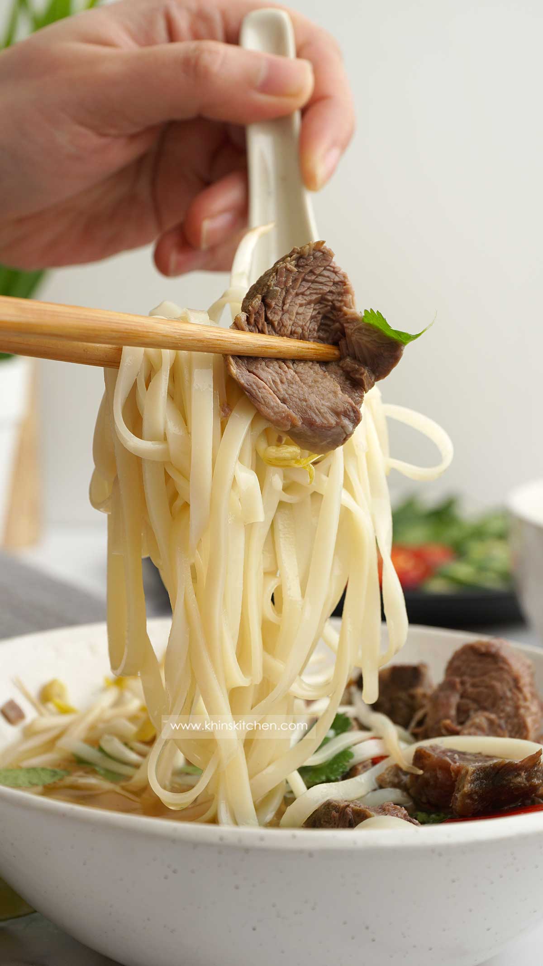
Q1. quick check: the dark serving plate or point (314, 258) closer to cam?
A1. point (314, 258)

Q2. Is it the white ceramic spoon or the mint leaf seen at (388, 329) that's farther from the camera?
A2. white ceramic spoon

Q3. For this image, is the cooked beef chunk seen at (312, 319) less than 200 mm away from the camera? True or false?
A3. False

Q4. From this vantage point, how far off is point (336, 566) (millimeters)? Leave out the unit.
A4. 336

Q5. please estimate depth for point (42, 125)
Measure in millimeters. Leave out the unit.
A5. 447

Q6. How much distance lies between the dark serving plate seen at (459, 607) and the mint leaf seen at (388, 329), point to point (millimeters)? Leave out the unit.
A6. 305

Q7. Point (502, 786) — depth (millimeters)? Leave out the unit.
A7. 315

